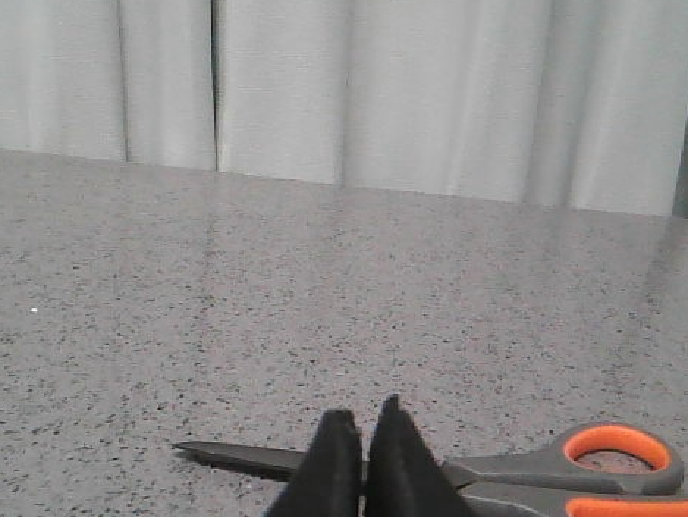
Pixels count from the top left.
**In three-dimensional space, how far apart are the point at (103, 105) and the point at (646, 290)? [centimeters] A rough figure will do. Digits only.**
43

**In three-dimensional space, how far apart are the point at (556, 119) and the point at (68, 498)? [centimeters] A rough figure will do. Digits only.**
51

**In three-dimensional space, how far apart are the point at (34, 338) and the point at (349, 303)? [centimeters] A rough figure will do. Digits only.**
16

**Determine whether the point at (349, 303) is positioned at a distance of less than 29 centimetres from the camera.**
nope

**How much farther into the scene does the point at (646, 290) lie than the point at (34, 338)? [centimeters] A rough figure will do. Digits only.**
13

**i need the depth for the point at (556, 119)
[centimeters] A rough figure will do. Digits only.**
62

